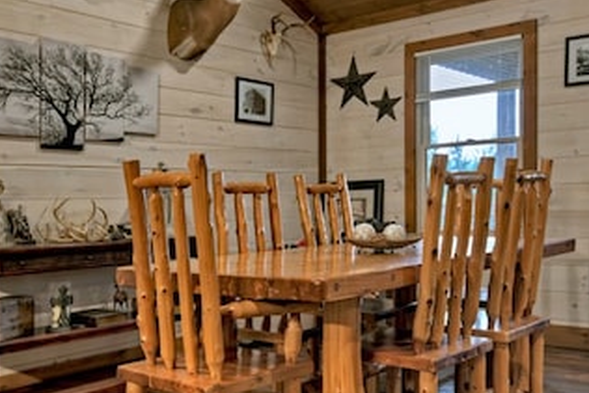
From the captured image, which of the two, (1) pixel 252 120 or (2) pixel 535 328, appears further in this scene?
(1) pixel 252 120

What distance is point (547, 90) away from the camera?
4.43 metres

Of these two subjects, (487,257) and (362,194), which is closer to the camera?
(487,257)

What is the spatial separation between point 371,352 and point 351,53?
11.4ft

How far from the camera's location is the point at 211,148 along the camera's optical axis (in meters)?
4.67

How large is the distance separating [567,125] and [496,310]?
206 cm

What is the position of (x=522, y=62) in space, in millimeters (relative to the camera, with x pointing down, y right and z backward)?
(-882, 1499, -4552)

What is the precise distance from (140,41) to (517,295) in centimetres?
262

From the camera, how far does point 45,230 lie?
372cm

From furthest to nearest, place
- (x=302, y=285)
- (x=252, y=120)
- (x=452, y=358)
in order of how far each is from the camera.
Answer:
(x=252, y=120), (x=452, y=358), (x=302, y=285)

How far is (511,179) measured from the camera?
8.27 ft

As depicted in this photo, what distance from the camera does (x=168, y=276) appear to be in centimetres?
207

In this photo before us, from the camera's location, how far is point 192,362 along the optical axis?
2067mm

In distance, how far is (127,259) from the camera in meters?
3.66

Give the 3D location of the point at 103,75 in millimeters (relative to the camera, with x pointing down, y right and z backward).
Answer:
(-688, -1080, -3990)

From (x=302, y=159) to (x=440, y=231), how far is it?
10.4 feet

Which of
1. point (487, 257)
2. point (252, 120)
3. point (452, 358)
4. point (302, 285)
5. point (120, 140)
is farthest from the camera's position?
point (252, 120)

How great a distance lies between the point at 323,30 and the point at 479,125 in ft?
4.96

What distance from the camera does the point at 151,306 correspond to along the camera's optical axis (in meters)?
2.17

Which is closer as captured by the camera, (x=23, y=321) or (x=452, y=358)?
(x=452, y=358)

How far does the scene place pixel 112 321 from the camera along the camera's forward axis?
144 inches

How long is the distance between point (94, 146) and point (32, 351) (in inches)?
44.7

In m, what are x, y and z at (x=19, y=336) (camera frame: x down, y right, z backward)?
(0.67, -1.31, -3.42)
